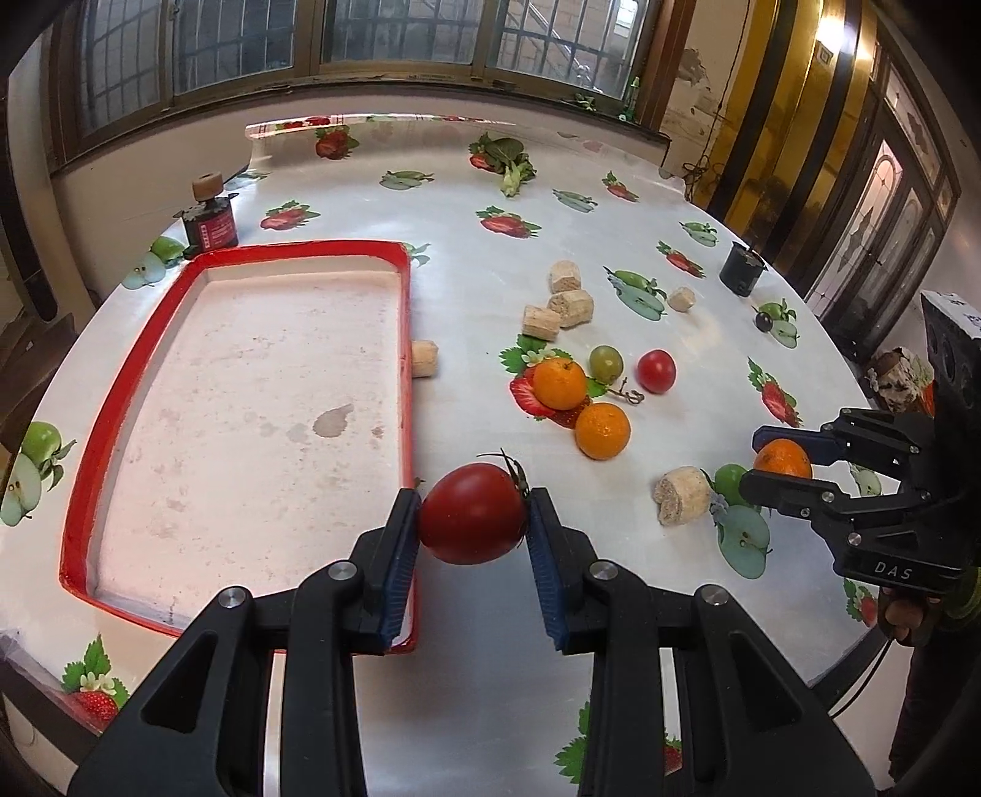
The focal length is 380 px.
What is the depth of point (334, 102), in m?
0.937
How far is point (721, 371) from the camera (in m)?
0.311
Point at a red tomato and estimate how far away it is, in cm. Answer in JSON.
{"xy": [471, 515], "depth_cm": 10.5}
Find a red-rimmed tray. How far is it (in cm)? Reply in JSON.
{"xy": [250, 438], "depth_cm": 19.8}
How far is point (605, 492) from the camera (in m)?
0.213
